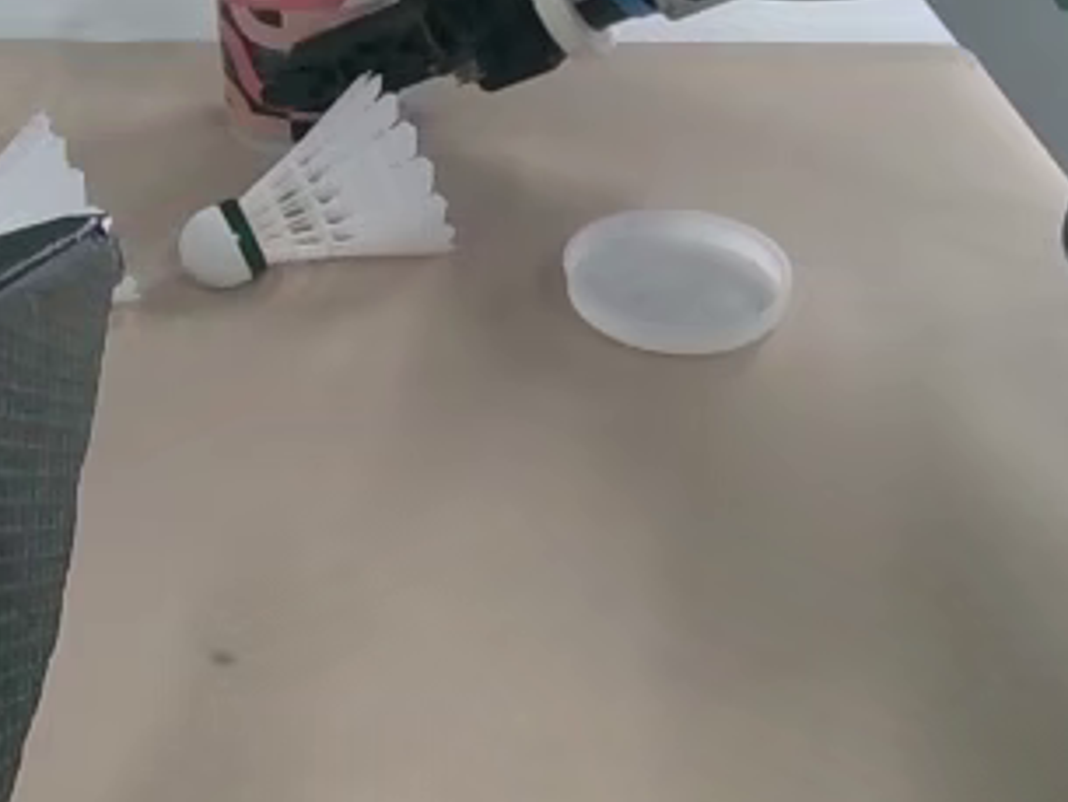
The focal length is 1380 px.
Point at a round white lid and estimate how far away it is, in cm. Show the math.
Pixel: (681, 281)
Edge pixels: (569, 283), (789, 283)
Size in pixels = 789 - 569 = 220 px
Real size ≈ 7.0 cm
Distance from the camera = focal length × real size / size in pixels = 1380 × 7.0 / 220 = 43.9 cm
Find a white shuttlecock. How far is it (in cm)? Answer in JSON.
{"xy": [355, 183], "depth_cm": 44.3}
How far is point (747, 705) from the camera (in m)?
0.281
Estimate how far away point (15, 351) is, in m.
0.079
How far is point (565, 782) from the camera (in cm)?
26.4
